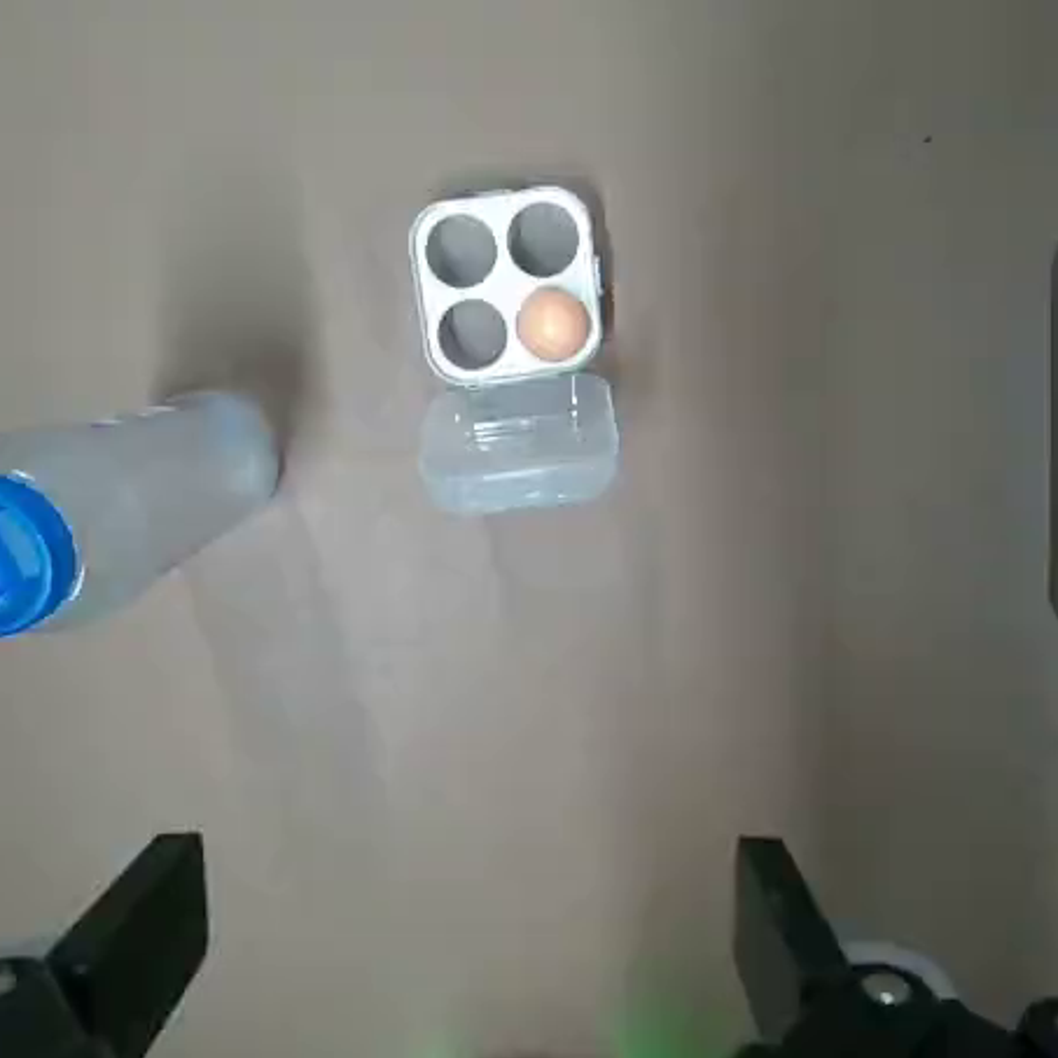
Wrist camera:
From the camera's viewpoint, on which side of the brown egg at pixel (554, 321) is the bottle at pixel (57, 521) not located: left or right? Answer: right
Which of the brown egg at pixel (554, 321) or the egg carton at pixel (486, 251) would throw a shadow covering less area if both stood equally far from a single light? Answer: the brown egg
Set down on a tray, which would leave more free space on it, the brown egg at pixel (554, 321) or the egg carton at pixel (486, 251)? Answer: the brown egg
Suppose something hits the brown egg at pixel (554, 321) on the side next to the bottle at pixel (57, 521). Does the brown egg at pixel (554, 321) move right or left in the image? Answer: right
